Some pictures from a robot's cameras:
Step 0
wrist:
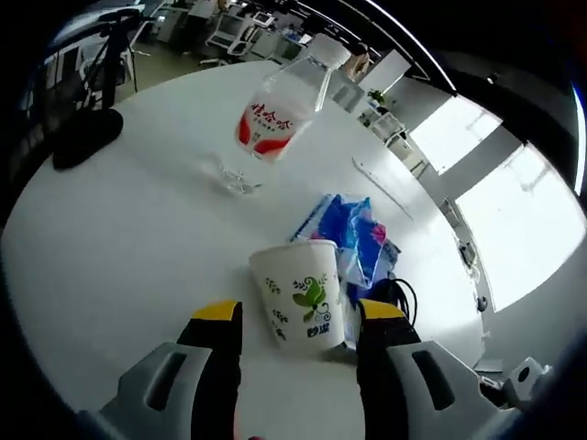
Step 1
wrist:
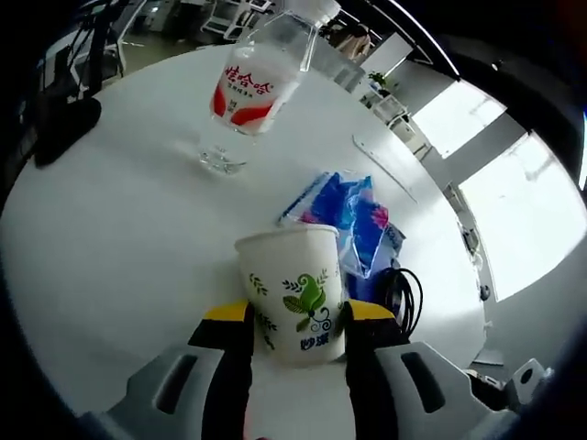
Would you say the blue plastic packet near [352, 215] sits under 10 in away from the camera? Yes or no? yes
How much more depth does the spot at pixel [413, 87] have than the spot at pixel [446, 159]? 41.9 in
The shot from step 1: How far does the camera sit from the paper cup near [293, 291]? 3.7 in
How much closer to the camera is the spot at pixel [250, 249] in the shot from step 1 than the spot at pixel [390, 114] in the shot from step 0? 97.6 in
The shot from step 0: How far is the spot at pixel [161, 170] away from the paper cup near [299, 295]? 6.8 in
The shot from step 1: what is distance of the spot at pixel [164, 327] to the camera 3.5 in
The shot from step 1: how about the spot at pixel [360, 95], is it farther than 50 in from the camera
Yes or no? yes
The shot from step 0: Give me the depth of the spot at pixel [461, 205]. 83.6 in
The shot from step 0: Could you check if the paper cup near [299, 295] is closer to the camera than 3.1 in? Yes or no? no
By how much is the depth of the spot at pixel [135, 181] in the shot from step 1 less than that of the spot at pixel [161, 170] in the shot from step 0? 1.5 in
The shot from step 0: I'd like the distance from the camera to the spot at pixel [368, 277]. 8.3 in
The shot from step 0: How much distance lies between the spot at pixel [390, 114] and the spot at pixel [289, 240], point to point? 129.8 in
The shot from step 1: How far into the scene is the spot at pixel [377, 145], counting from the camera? 20.9 in
